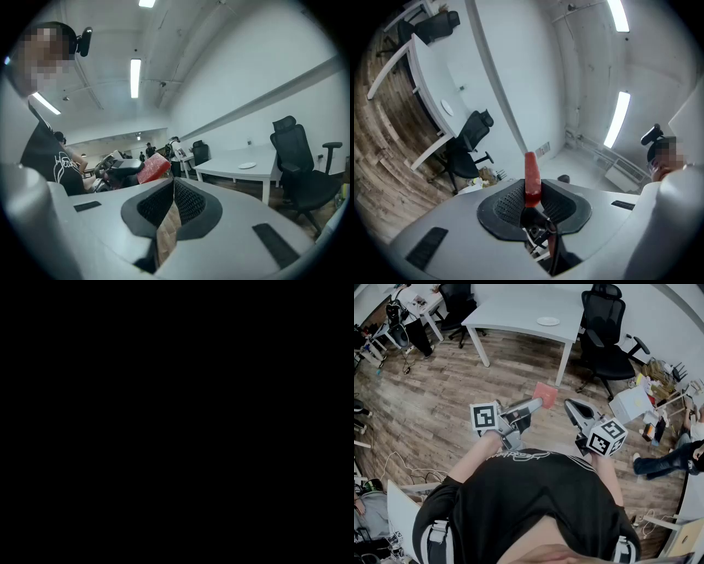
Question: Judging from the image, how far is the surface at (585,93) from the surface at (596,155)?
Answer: I get 1.78 m.

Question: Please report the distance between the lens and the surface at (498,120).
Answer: Looks like 1.63 m.

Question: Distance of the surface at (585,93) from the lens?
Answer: It's roughly 1.58 m from the lens.

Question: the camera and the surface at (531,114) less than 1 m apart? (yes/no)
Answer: no

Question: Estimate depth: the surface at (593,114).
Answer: 1.67 m or so.

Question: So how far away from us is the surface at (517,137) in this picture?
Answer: Estimated at 2.07 m.

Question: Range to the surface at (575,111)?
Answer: Estimated at 1.91 m.

